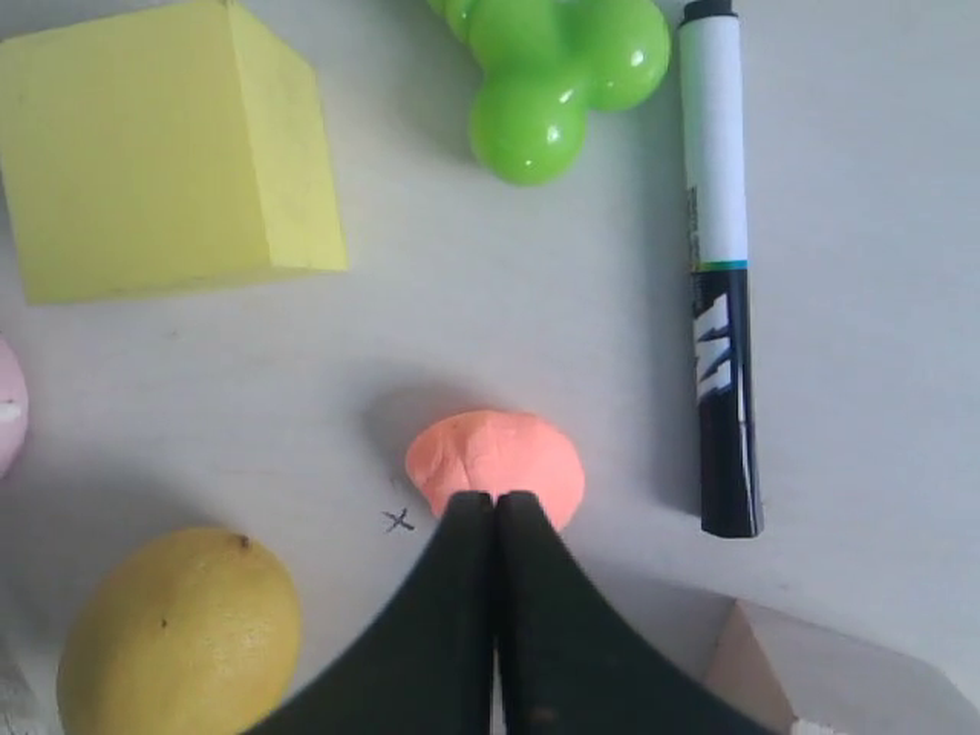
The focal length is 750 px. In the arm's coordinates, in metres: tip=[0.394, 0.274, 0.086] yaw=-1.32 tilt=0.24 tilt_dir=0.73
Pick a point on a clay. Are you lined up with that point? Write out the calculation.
Clay: pixel (496, 455)
Going straight down, the gripper lands at: (524, 414)
Offset right in the picture: about -0.007 m
Offset up in the picture: about -0.010 m
Picture right, in the arm's axes = (cos(yaw), sin(yaw)) = (cos(-1.32), sin(-1.32)) = (0.248, -0.969)
Picture up, in the arm's axes = (-sin(yaw), cos(yaw)) = (0.969, 0.248)
Move = offset right * picture right + offset up * picture up = -0.007 * (0.248, -0.969) + (-0.010) * (0.969, 0.248) = (-0.011, 0.004) m
Goal = tip + move = (0.394, 0.274) + (-0.011, 0.004) = (0.383, 0.278) m
Distance to move = sqrt((-0.011)^2 + 0.004^2) = 0.012 m
Lined up (within 0.02 m)? 0.012 < 0.02, so yes
